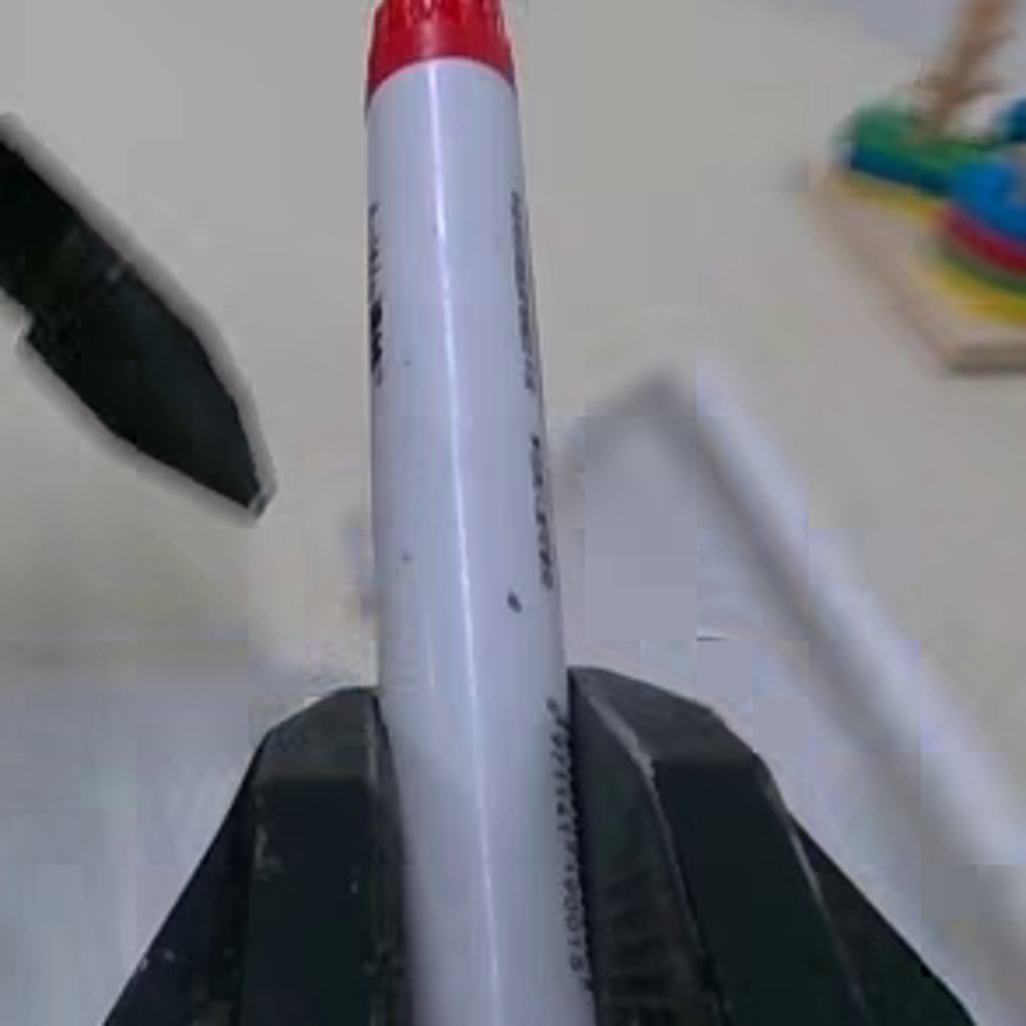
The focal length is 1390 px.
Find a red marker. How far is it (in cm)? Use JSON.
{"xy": [456, 586], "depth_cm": 9.6}
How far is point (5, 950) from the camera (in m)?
0.242
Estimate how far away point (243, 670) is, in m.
0.297
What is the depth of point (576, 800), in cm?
9.2
